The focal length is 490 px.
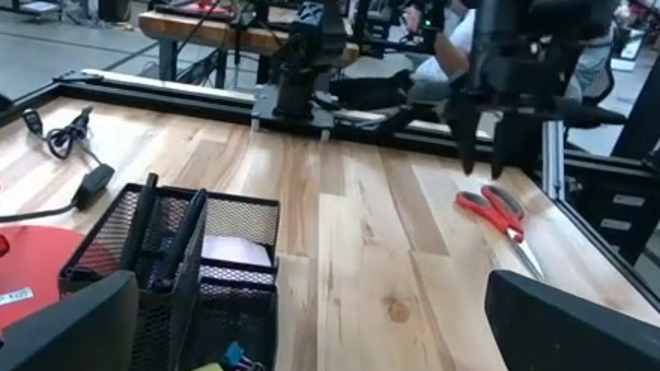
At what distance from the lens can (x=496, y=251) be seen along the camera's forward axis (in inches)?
21.01

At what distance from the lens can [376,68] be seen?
72.8 cm

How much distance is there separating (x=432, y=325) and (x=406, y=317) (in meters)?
0.02

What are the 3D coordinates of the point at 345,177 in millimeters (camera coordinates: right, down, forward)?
(18, -9, 644)

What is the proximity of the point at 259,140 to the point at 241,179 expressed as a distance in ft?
0.47

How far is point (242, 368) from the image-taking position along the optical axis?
0.30 meters

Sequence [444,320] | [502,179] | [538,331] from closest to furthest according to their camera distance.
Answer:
[538,331]
[444,320]
[502,179]

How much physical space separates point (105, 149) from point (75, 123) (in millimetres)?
52

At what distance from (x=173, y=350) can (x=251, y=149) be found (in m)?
0.46

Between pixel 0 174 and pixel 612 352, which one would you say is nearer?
pixel 612 352

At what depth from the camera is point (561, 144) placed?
73.9 centimetres

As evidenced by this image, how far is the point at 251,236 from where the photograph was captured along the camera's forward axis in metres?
0.43

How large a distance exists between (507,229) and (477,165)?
217 millimetres

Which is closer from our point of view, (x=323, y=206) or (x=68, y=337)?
(x=68, y=337)

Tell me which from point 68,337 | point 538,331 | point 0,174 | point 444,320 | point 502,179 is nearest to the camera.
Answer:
point 68,337

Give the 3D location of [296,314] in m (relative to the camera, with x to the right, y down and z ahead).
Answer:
(-0.026, 0.101, 0.376)

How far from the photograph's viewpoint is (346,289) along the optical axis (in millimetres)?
418

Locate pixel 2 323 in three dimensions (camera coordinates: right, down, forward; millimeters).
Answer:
(-199, 84, 271)

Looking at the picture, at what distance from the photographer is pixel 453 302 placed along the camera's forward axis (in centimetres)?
43.0

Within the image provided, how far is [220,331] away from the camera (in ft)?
1.10

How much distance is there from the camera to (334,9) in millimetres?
685

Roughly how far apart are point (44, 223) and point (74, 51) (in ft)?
12.86

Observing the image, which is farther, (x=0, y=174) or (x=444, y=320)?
(x=0, y=174)
